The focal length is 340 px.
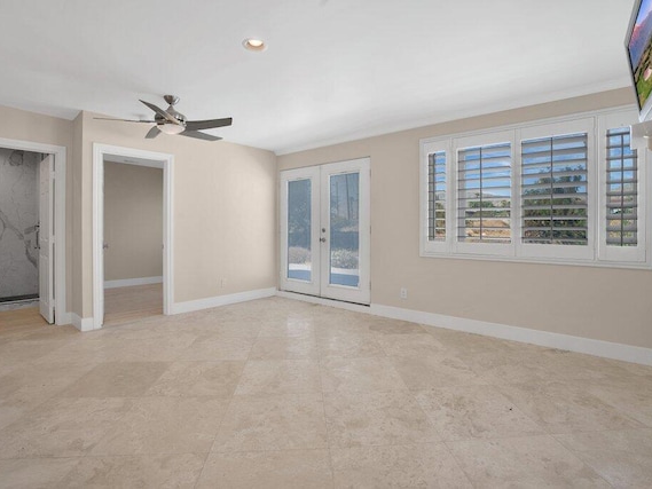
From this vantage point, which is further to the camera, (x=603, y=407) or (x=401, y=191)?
(x=401, y=191)

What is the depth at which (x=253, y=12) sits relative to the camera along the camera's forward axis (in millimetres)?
2163

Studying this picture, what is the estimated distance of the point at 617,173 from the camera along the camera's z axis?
10.2 feet

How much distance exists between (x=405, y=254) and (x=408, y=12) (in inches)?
111

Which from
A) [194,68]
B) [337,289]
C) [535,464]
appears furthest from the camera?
[337,289]

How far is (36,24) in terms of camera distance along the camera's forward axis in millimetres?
2283

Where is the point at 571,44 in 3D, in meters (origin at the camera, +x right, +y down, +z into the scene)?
(1.81, -1.48, 2.53)

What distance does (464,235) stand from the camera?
3982 mm

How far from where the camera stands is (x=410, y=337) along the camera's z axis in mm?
3754

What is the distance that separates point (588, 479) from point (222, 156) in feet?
17.0

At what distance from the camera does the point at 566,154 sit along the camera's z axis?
10.9ft

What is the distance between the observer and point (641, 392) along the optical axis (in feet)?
8.16

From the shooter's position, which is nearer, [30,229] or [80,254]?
[80,254]

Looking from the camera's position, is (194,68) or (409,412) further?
(194,68)

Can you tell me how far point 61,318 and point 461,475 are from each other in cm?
465

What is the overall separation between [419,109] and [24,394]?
4.38 metres

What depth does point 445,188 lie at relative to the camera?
4092mm

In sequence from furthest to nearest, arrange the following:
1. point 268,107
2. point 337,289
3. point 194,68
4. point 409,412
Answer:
1. point 337,289
2. point 268,107
3. point 194,68
4. point 409,412

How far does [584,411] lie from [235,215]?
4.69 meters

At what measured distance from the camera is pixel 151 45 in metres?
2.54

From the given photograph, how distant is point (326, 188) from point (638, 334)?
3965mm

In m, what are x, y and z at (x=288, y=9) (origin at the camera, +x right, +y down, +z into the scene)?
(-0.24, -1.47, 2.15)

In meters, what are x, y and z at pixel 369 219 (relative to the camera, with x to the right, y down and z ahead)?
(0.61, -0.35, 4.80)
